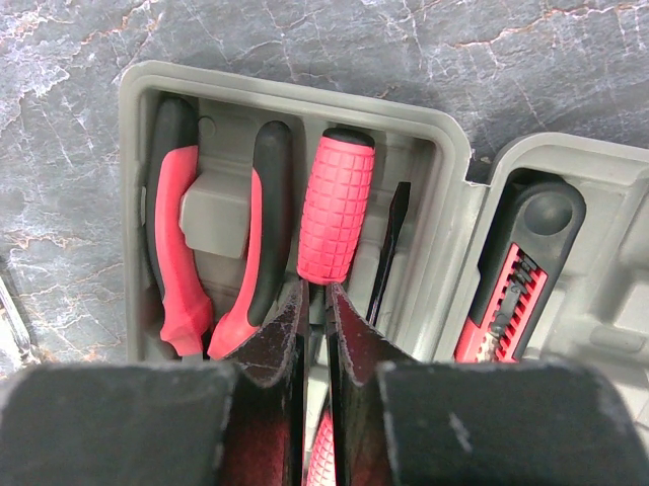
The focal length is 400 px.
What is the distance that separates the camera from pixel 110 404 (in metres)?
0.033

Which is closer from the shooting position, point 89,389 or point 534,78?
point 89,389

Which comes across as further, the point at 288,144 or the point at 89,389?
the point at 288,144

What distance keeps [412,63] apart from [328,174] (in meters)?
0.051

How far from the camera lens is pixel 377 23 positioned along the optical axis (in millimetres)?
137

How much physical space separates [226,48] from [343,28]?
4.5 cm

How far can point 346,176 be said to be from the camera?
13.2cm

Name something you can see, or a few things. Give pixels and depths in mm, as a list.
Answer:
- red-handled screwdriver (335, 203): 135 mm
- red-and-black knife (512, 289): 139 mm

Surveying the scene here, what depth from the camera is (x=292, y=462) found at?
7.3cm

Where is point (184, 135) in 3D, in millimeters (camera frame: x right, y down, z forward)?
(-50, -40, 143)

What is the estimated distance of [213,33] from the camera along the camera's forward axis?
0.149 metres

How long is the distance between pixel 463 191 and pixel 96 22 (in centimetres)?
15.5

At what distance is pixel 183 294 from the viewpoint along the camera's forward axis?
6.49 inches

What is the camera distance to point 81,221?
0.190 meters

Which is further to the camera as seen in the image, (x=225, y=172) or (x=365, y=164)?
(x=225, y=172)

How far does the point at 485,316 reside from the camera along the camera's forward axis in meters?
0.144

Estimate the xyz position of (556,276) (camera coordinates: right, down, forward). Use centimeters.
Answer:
(7.9, 1.1, 13.3)

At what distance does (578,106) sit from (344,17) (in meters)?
0.086
